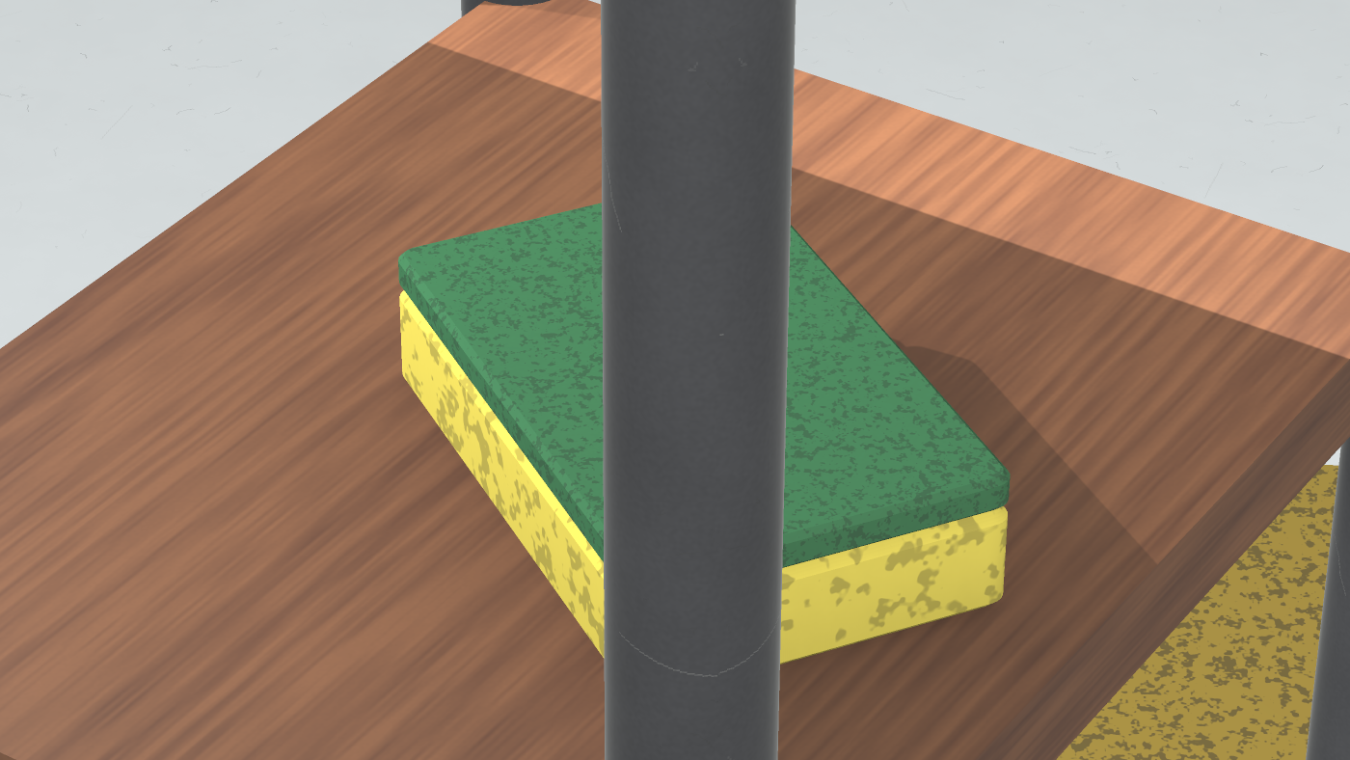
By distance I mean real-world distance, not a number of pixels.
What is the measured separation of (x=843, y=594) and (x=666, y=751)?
0.368ft

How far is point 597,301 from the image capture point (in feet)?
2.217

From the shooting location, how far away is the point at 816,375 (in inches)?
25.96

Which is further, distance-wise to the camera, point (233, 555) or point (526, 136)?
point (526, 136)

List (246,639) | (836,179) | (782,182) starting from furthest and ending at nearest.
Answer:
(836,179) → (246,639) → (782,182)

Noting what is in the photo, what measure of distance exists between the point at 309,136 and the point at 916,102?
6.805 feet

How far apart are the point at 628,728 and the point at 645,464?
41 mm

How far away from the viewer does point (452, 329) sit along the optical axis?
670 mm

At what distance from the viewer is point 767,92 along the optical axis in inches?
18.82

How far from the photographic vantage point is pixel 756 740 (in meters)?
0.530

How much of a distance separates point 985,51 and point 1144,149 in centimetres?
15.4

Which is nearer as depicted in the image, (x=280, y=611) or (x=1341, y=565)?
(x=280, y=611)

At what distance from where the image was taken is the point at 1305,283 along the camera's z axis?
0.726 meters

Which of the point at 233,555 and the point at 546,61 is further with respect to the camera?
the point at 546,61

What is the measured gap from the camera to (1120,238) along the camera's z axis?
0.737 m

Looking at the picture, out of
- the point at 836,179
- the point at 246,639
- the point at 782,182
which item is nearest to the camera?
the point at 782,182

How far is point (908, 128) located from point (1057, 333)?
2.66 inches

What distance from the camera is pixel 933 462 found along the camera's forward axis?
2.103 feet

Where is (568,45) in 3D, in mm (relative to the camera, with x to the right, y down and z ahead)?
(-19, -60, 789)

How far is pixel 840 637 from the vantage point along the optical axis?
641 millimetres

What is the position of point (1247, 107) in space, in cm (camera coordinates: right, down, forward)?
(37.0, -17.6, 281.8)

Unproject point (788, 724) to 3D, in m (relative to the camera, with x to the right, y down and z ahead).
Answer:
(0.016, 0.050, 0.630)
